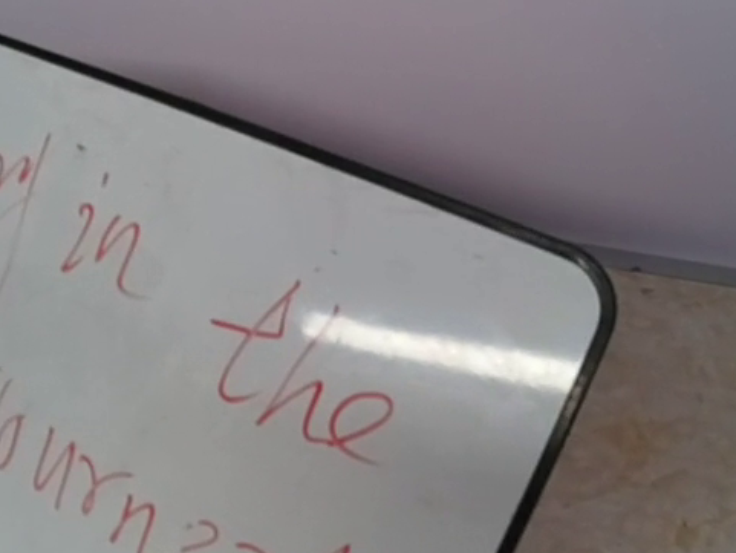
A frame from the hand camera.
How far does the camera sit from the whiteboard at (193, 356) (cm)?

Approx. 34.0 cm

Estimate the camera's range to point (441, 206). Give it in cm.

Approx. 30.7 cm

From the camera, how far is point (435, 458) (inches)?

Approx. 11.8 in

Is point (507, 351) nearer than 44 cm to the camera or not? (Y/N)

Y

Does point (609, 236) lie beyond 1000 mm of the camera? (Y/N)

N

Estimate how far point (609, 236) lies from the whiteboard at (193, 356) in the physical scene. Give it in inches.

Approx. 16.7 in

